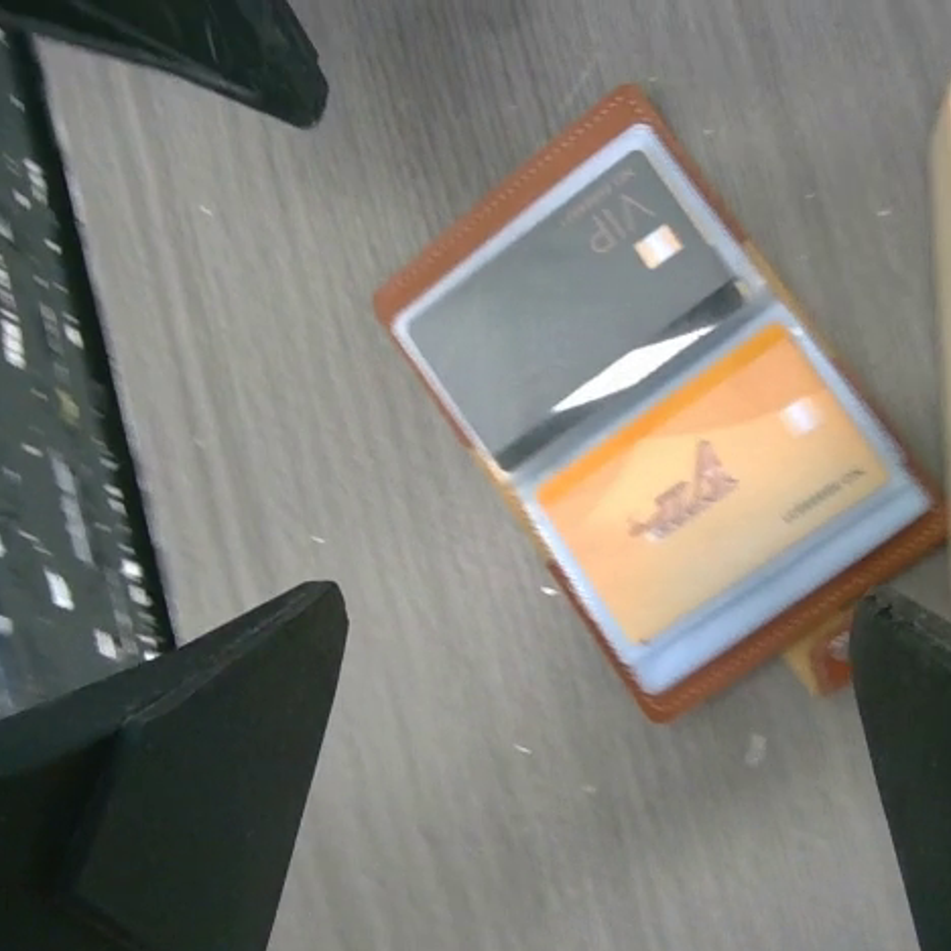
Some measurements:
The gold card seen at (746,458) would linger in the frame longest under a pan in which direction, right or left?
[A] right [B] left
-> A
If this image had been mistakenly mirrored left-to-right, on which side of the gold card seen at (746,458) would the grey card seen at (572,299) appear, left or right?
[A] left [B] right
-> B
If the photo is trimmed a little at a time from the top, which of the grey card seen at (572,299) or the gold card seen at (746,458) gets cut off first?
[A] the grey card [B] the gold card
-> A
